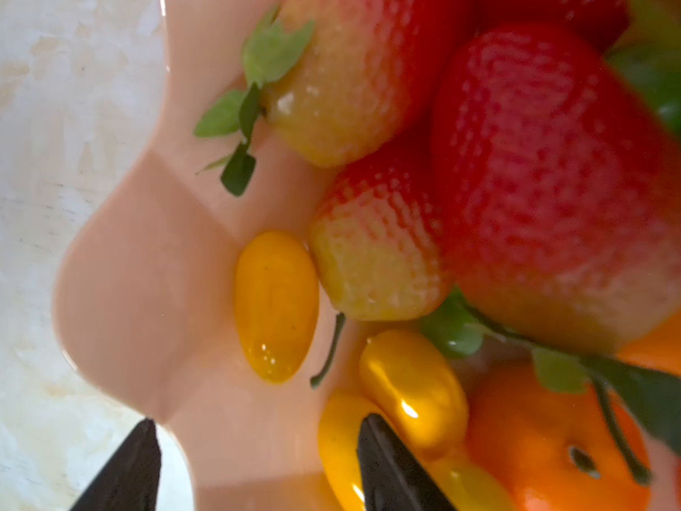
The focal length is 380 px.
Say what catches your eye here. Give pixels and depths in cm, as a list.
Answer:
- peach-pink fruit bowl (131, 280): 8.8 cm

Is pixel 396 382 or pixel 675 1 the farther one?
pixel 396 382

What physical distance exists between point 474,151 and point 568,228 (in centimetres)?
2.0

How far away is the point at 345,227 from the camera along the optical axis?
98 mm

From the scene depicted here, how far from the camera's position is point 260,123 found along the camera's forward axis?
0.094 m

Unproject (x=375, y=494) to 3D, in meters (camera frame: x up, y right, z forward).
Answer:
(-0.051, 0.007, 0.094)

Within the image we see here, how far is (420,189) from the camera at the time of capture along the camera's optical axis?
0.097 m

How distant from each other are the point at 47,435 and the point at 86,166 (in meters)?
0.128

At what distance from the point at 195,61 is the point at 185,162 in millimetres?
24

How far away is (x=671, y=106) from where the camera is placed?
8.1 cm

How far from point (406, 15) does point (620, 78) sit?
0.129 feet

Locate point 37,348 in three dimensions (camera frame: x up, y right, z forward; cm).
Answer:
(-4.2, -14.5, 15.7)

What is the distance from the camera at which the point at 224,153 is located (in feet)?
0.321

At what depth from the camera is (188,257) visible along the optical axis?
99 mm

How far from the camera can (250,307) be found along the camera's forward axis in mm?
104

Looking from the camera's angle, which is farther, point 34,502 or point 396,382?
point 34,502

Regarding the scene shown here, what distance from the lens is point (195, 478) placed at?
0.104 m

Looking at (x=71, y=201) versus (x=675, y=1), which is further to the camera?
(x=71, y=201)
